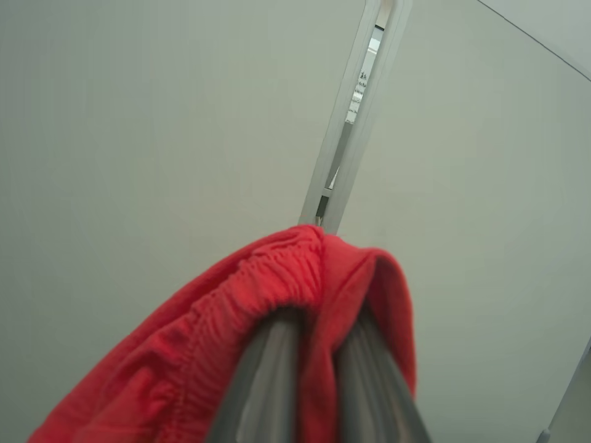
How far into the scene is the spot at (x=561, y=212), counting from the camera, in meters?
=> 0.707 m
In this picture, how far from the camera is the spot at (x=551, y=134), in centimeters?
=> 64.5 cm
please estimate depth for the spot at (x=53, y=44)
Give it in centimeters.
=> 44.7 cm
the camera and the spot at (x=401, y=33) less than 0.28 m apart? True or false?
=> false
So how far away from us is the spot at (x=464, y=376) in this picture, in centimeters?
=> 79.4 cm
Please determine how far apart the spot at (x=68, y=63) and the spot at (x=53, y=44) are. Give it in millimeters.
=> 31 mm
